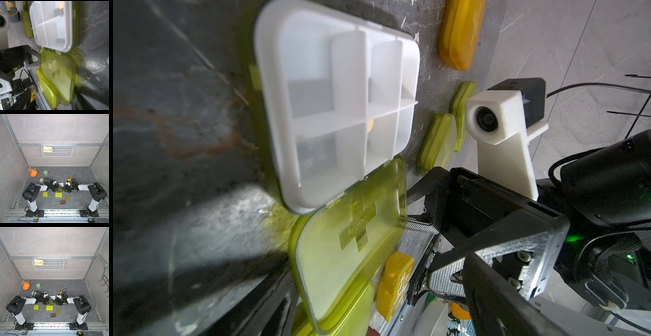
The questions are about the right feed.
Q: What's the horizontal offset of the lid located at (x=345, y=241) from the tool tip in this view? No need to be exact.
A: 2 cm left
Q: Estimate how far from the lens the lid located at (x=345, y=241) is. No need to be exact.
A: 11 cm
